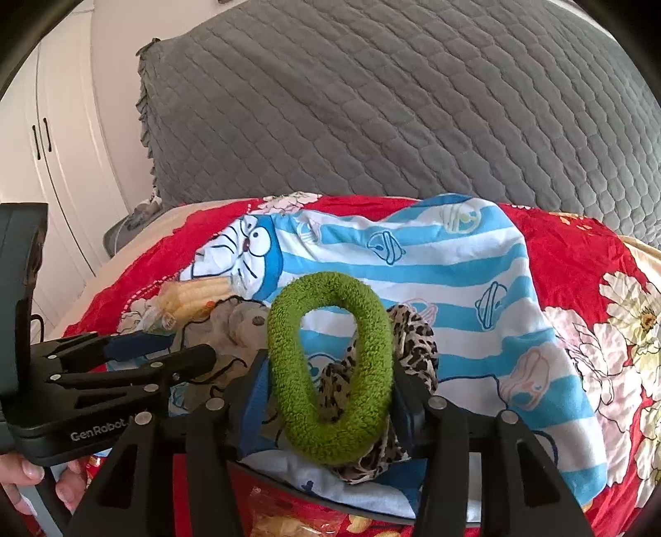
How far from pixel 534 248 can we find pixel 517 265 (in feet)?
0.379

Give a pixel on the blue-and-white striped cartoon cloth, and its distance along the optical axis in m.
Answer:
(446, 264), 0.202 m

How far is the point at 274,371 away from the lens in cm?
10.0

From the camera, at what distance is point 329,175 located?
0.453 m

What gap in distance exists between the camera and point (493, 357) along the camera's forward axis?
0.139 metres

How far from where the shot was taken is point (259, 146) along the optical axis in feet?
1.496

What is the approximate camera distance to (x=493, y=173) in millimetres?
345

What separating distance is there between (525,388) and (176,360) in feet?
0.604

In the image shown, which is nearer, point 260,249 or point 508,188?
point 260,249

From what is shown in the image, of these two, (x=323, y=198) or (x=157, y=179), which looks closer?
(x=323, y=198)

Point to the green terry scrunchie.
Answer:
(330, 364)

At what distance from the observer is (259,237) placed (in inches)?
10.66

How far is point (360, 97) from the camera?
0.351 m

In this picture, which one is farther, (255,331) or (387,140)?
(387,140)

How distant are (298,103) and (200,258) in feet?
1.181

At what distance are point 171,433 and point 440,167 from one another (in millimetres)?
474

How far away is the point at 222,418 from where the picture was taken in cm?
6.9

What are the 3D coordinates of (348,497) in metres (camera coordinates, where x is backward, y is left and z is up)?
(-0.079, -0.008, -0.088)

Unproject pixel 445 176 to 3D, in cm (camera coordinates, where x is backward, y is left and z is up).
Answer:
(-38.0, -20.1, 19.6)

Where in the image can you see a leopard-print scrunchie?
[413, 343]
